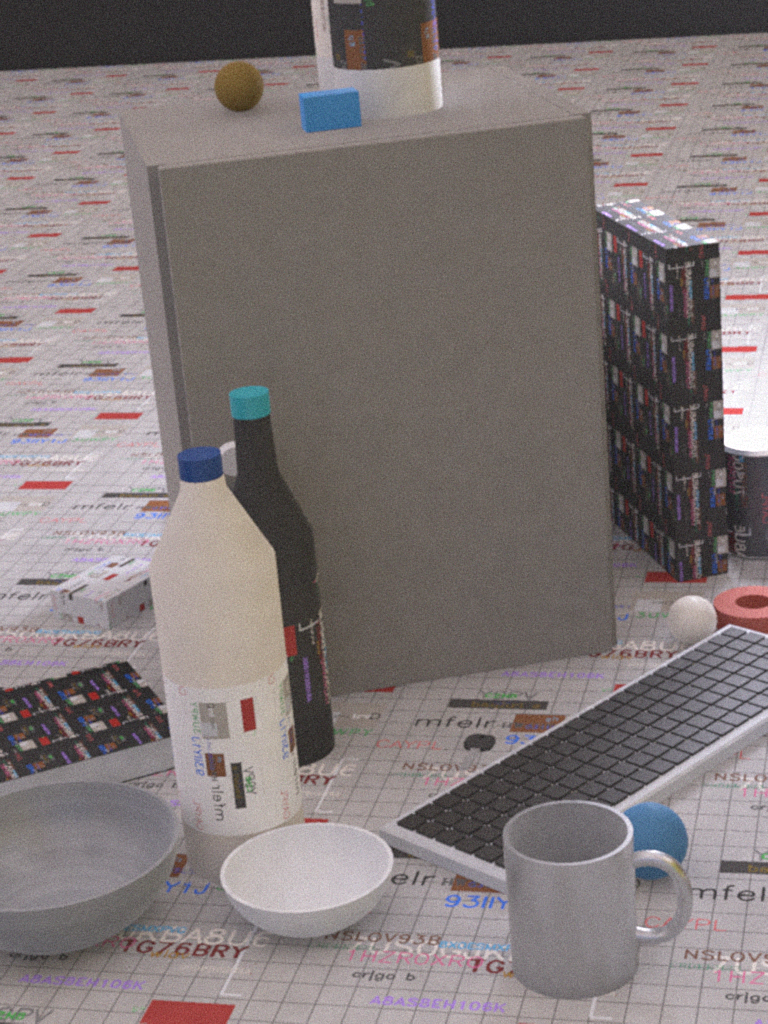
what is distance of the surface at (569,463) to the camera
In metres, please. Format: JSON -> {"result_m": 1.73}
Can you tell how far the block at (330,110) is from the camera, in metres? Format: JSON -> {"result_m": 1.67}
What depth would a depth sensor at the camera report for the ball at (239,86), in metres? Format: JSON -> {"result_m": 1.77}
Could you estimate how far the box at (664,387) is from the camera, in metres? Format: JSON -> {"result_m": 1.88}
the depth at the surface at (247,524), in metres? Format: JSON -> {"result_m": 1.43}
